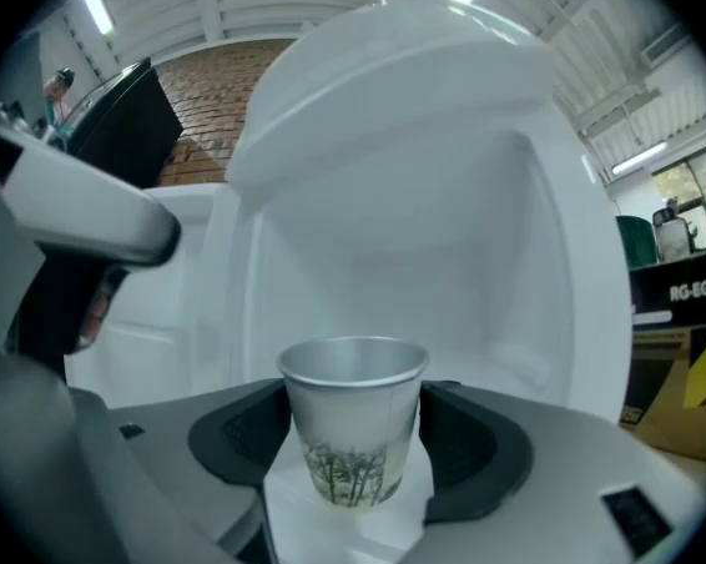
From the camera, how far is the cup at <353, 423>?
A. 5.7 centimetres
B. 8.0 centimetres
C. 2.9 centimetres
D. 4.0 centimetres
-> A
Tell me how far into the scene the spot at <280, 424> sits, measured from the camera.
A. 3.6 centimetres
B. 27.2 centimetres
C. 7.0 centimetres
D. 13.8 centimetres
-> C
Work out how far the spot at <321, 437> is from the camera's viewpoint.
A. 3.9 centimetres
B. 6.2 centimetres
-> B
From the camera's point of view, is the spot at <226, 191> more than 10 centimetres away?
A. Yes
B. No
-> A
